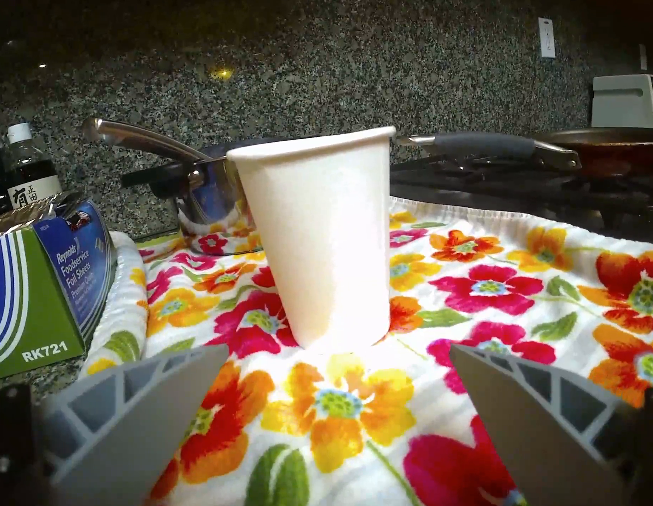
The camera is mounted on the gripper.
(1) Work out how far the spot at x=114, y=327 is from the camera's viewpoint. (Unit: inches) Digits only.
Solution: 8
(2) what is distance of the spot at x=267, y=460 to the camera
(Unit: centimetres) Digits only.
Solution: 12
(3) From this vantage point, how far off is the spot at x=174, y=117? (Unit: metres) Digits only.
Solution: 0.54
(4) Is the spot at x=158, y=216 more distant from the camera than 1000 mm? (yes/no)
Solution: No
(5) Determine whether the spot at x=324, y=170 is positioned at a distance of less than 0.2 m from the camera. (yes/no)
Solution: Yes
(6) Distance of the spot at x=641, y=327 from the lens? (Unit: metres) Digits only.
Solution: 0.15
